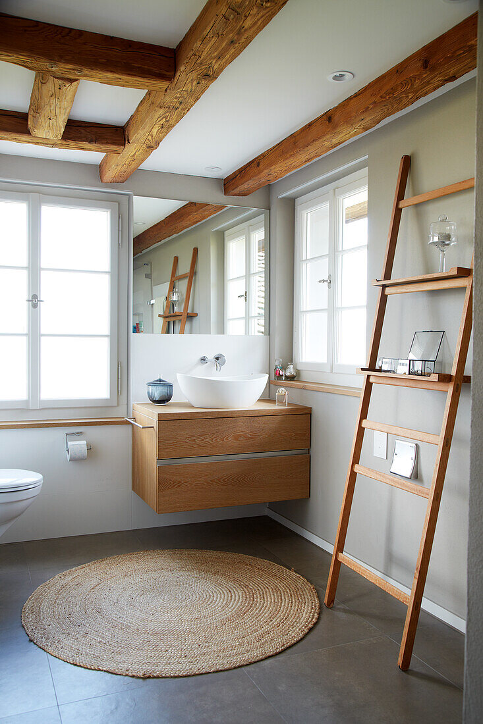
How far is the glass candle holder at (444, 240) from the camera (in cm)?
231.2
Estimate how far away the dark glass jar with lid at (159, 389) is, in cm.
343.2
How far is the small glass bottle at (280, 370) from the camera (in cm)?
381.8
